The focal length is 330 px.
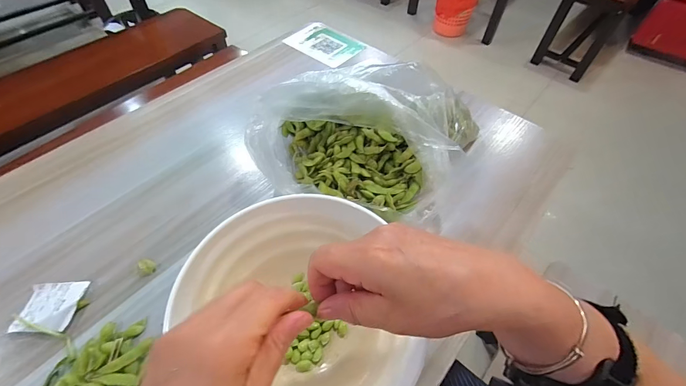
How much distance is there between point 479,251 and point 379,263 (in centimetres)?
6.2

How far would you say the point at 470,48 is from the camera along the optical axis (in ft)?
7.145

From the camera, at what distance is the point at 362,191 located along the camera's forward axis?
1.422ft

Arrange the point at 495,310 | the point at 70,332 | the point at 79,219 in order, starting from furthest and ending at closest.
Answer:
1. the point at 79,219
2. the point at 70,332
3. the point at 495,310

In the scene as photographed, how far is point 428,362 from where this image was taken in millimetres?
334

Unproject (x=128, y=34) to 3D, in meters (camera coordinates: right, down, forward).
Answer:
(-0.933, -0.688, 1.422)

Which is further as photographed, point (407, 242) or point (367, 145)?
point (367, 145)

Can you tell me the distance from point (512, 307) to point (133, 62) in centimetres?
154.6

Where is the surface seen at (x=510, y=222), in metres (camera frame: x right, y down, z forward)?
(0.225, 0.039, 0.441)

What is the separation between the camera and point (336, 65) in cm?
65.1

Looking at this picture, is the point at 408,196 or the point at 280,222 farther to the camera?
the point at 408,196

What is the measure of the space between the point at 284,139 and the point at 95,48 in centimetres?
134.5

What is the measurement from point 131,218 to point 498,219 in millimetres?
496

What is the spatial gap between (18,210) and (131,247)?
17.8cm

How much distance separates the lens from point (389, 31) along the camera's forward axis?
8.368 feet

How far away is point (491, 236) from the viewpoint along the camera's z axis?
43.0cm

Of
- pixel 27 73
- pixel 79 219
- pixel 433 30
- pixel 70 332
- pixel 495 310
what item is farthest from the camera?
pixel 433 30

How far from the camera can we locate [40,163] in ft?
1.597

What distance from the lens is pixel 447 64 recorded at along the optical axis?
227.4cm

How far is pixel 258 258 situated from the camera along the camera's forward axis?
350 mm

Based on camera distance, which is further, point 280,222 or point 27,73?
point 27,73

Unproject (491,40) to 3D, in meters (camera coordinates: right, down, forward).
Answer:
(0.959, -0.988, 2.133)

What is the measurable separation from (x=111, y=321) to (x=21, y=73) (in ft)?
4.348
